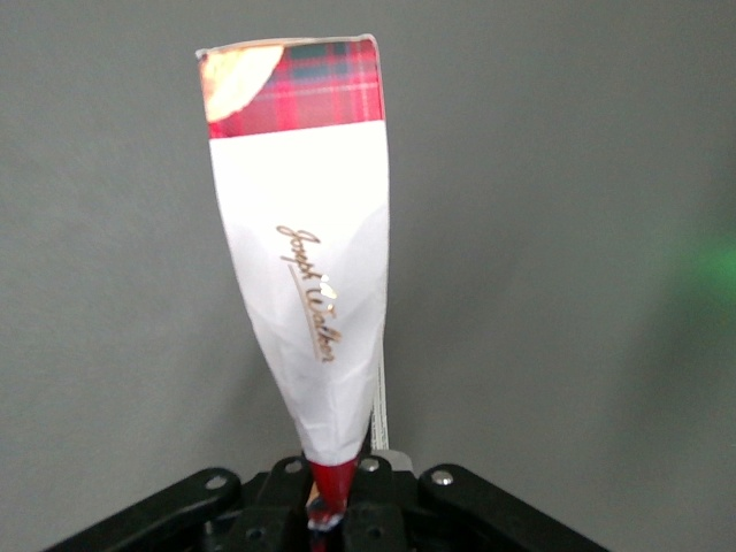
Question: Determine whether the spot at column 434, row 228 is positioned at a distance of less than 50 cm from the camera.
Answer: Yep

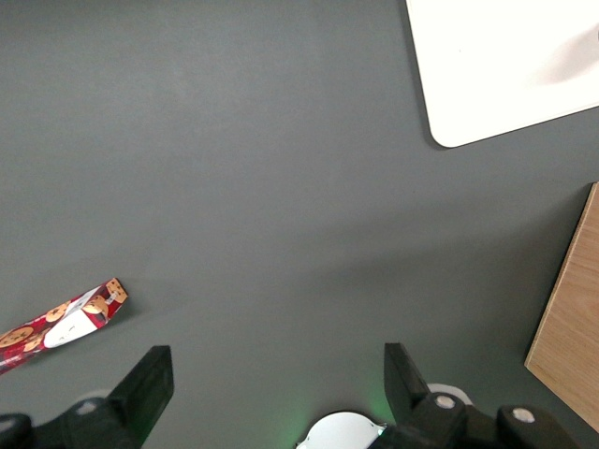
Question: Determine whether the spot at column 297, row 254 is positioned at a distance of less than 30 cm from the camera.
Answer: Nope

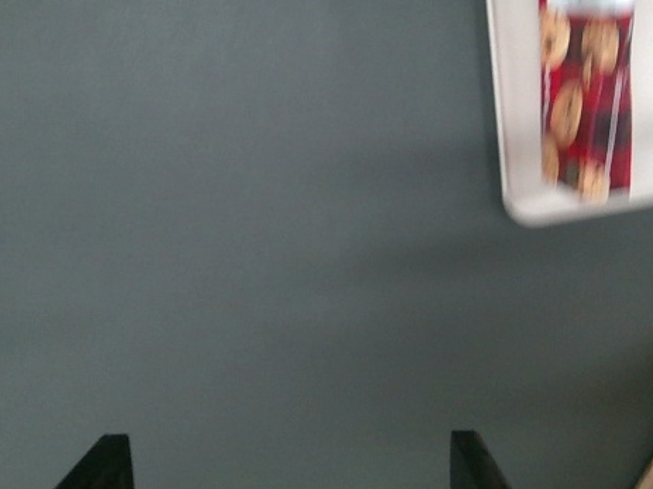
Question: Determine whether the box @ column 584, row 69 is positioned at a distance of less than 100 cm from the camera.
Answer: Yep

